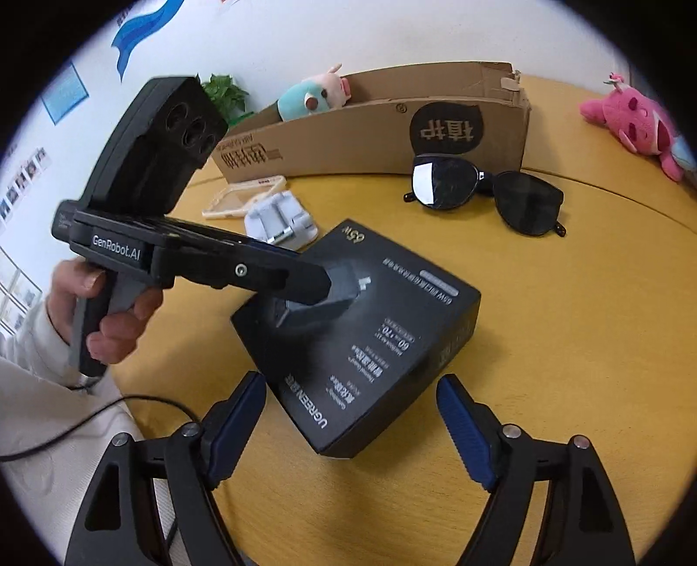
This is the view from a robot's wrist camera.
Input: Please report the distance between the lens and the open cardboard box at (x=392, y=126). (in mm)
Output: 199 millimetres, roughly.
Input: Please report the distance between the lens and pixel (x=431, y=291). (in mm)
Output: 111 millimetres, roughly.
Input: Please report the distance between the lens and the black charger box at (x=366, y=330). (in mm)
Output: 112 millimetres, roughly.
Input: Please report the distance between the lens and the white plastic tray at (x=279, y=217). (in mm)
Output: 238 millimetres, roughly.
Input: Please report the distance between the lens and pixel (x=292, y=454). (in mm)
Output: 132 millimetres, roughly.
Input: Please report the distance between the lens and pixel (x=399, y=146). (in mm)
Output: 215 millimetres, roughly.
